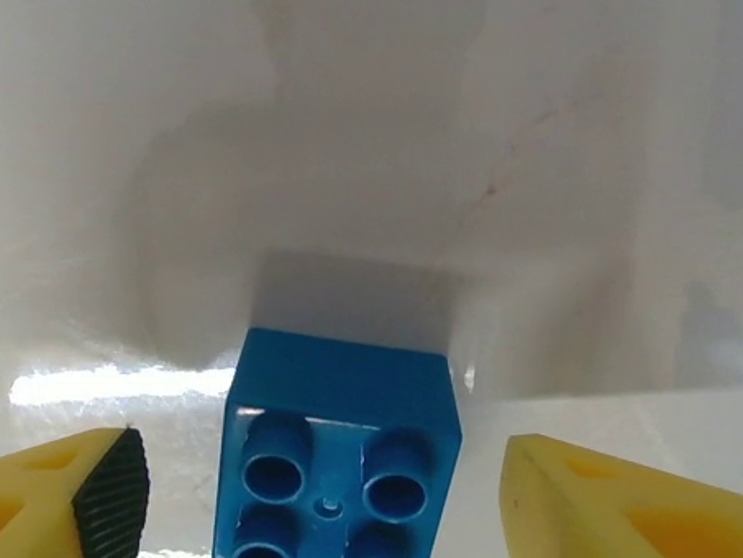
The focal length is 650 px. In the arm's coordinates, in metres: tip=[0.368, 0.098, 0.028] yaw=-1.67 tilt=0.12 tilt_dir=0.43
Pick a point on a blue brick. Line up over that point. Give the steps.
Blue brick: at (340, 468)
Where the gripper would land: (322, 460)
Error right in the picture ≈ 0.003 m
Error up in the picture ≈ 0.004 m
Picture right, in the arm's axes = (cos(yaw), sin(yaw)) = (cos(-1.67), sin(-1.67)) = (-0.099, -0.995)
Picture up, in the arm's axes = (-sin(yaw), cos(yaw)) = (0.995, -0.099)
Move = error right × picture right + error up × picture up = 0.003 × (-0.099, -0.995) + 0.004 × (0.995, -0.099) = (0.004, -0.003) m
Target = tip + move = (0.368, 0.098) + (0.004, -0.003) = (0.372, 0.095) m
Length of the move = √(0.004² + (-0.003)²) = 0.005 m
Lined up to begin with (within 0.02 m)? 0.005 < 0.02, so yes
